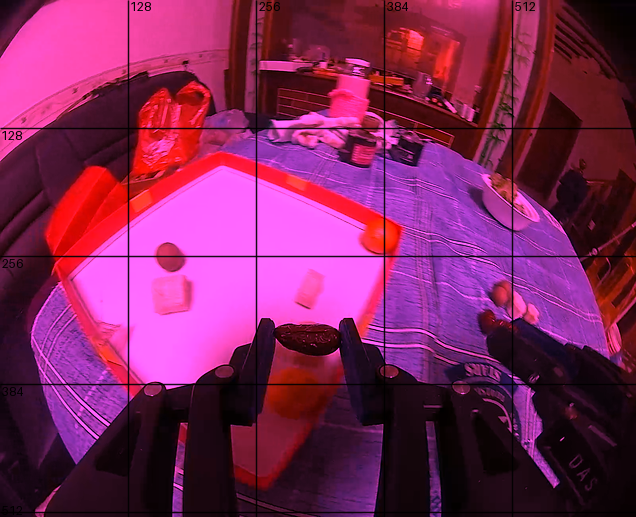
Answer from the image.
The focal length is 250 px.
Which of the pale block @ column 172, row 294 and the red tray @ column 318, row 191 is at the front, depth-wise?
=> The pale block
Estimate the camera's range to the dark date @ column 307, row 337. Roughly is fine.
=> About 11 cm
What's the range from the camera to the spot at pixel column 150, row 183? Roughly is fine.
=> About 64 cm
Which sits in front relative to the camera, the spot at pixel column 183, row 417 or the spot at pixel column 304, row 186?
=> The spot at pixel column 183, row 417
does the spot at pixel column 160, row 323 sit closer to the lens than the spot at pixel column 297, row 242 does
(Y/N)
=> Y
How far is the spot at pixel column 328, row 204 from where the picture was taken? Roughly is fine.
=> About 28 cm
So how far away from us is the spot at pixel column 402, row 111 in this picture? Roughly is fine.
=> About 97 cm
